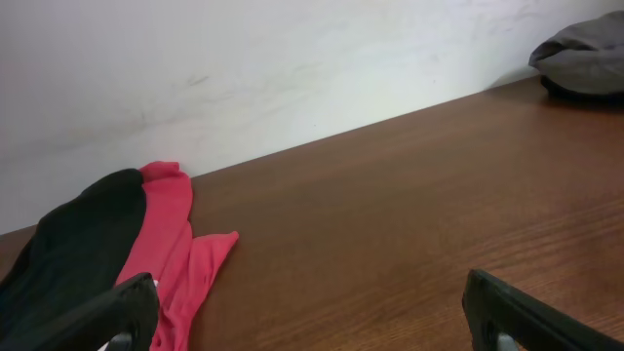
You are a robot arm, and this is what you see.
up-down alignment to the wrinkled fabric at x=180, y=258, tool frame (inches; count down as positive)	7
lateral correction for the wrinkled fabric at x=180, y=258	left
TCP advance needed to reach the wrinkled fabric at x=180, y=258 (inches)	9
